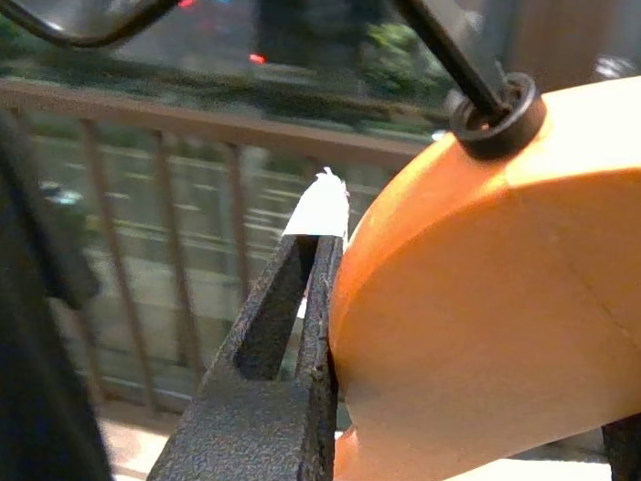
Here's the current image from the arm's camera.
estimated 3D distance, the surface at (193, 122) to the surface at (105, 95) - 171 mm
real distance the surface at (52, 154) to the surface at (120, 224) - 161 mm
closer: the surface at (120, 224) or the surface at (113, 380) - the surface at (120, 224)
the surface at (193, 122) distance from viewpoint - 910 mm
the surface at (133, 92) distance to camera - 980 mm
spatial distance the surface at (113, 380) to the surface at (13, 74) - 728 mm
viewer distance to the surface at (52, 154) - 1080 mm
